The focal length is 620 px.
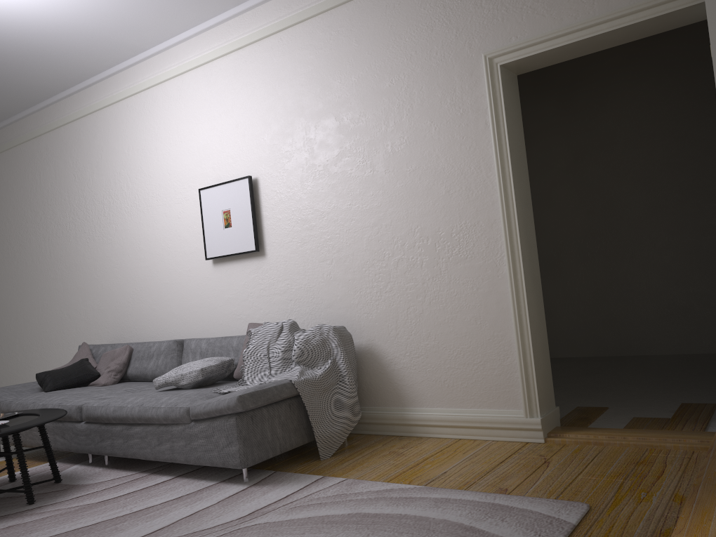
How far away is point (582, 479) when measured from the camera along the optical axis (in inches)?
111

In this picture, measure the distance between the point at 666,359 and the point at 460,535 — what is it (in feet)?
14.5

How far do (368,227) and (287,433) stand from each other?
1427mm

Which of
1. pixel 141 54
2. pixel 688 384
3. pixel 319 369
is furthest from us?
pixel 141 54

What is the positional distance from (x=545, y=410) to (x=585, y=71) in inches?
172

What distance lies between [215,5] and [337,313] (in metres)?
2.48

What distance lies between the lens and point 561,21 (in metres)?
3.35

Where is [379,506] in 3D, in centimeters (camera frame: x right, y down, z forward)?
(10, 106, 276)

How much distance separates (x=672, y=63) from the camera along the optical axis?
6037mm

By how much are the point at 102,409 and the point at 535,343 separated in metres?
2.72

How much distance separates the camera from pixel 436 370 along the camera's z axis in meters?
3.89

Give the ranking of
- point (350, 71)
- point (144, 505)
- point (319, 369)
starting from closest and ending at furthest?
point (144, 505)
point (319, 369)
point (350, 71)

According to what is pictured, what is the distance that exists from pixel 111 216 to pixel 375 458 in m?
3.64

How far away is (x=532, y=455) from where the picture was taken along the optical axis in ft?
10.7

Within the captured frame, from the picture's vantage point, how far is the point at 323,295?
440 centimetres

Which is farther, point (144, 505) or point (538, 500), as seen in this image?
point (144, 505)

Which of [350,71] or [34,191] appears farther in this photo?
[34,191]

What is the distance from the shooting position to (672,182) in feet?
19.9

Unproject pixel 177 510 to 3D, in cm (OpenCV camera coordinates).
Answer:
(-87, 117, 304)

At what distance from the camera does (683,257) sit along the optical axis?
604 centimetres

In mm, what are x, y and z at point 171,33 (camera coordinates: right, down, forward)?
(-1505, -1901, 5093)

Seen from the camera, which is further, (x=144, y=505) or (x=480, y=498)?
(x=144, y=505)

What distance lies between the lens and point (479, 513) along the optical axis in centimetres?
253
